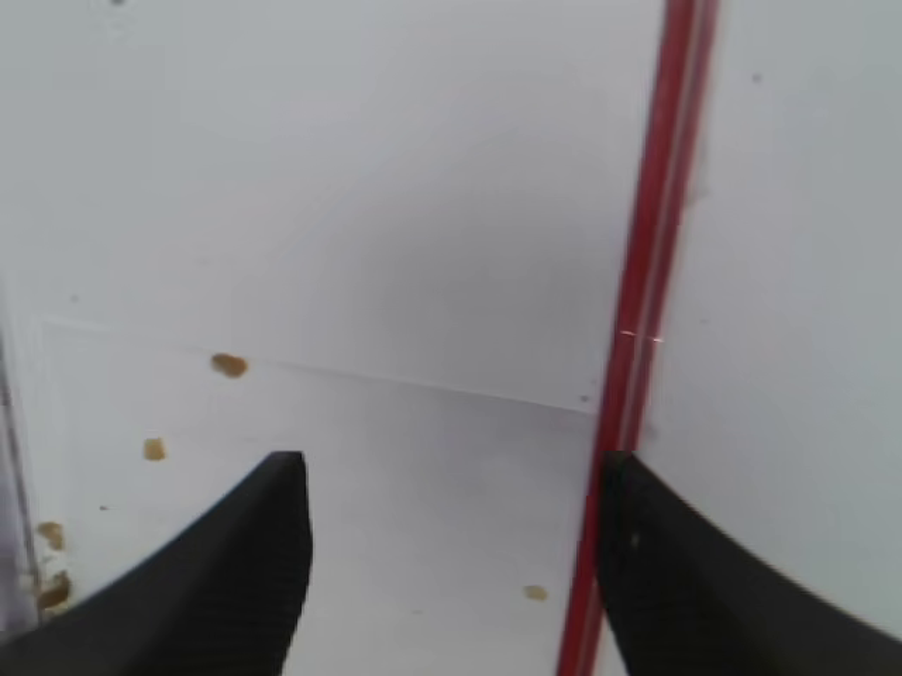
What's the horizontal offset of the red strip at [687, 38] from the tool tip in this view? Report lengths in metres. right 0.049
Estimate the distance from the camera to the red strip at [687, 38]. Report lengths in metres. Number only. 0.143
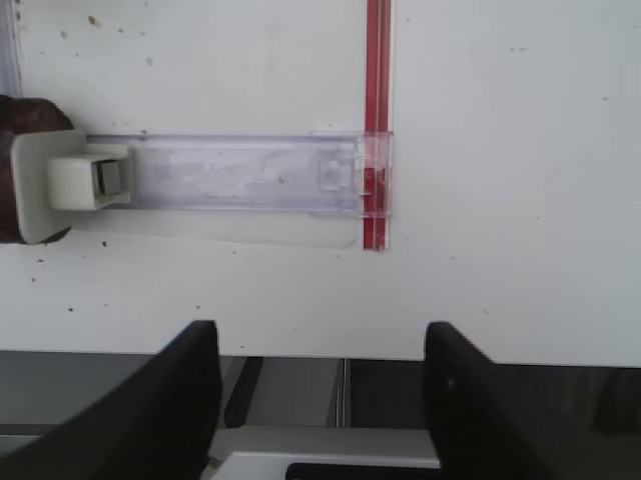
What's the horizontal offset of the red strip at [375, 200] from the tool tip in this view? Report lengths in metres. right 0.025
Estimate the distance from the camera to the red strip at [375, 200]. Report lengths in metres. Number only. 0.223
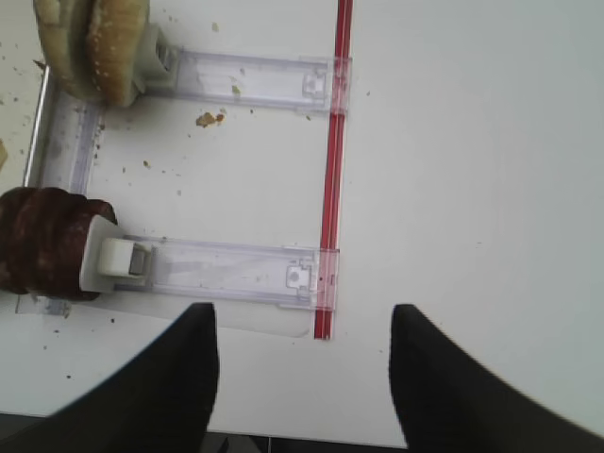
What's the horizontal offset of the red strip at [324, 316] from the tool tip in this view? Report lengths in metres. right 0.013
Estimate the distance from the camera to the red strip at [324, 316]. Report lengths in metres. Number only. 0.289
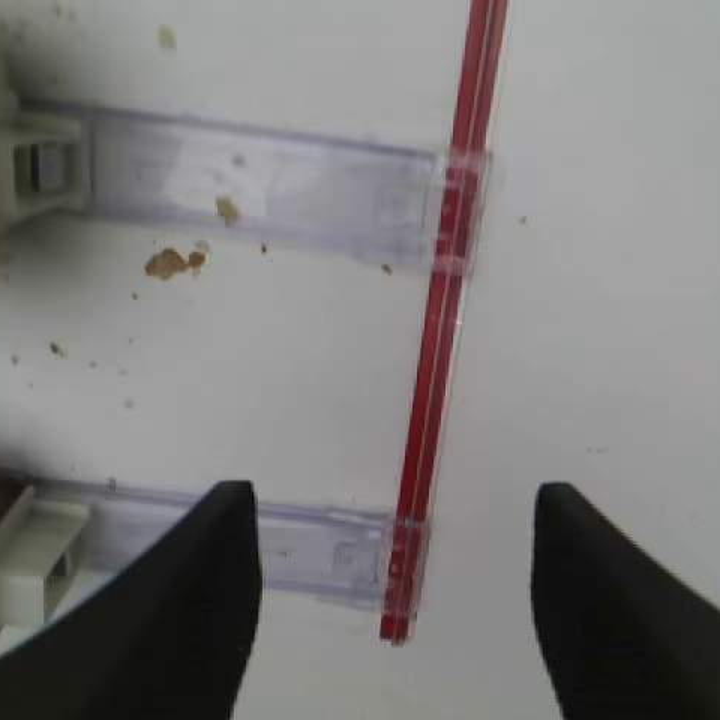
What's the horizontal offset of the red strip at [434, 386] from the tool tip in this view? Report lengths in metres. right 0.013
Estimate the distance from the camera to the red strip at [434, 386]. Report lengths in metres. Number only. 0.242
